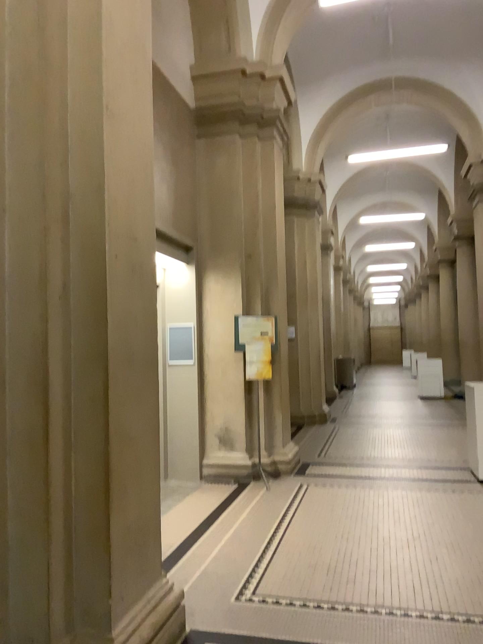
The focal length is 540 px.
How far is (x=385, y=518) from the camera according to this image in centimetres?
440

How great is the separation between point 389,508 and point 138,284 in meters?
3.23

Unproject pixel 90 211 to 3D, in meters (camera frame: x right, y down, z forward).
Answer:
(-0.67, -0.48, 2.38)

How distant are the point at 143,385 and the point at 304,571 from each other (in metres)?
1.78

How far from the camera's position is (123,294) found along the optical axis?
2.51 meters

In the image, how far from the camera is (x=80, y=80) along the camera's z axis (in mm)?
2398

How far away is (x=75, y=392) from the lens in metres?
2.34

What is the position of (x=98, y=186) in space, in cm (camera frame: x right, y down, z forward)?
(-64, -59, 238)

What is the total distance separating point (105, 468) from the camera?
2.32m

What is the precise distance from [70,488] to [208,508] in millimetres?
2703

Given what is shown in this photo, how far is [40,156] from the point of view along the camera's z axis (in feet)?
7.38

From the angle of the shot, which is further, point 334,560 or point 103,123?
point 334,560

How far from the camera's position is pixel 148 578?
2.57 metres

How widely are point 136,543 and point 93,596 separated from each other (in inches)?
11.1

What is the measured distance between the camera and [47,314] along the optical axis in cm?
223

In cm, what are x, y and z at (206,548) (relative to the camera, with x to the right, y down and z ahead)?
(-26, 164, 386)

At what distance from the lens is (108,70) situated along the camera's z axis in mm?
2473

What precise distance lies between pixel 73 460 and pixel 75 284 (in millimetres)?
765

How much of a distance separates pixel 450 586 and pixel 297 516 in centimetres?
156
